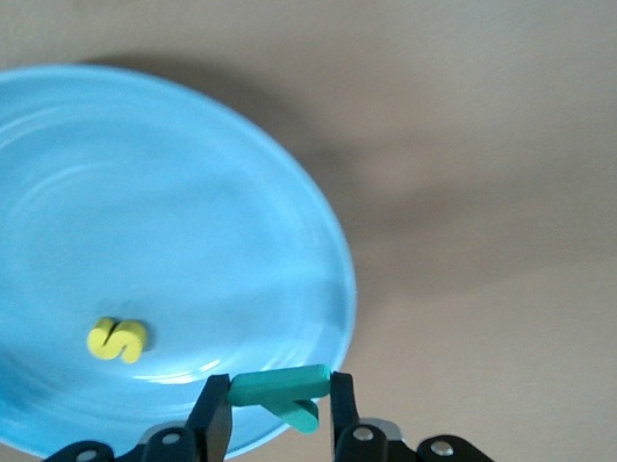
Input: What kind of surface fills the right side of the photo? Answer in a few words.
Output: A plain beige surface
Input: Taking depth into account, what's the distance between the blue plate @ (107,202) and the point at (501,297)?
Output: 192 mm
Input: Next, the distance between the point at (310,172) and the point at (127,6).
Output: 93 mm
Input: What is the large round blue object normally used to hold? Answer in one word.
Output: Food
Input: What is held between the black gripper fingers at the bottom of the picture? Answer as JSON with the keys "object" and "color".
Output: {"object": "letter-shaped piece", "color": "teal green"}
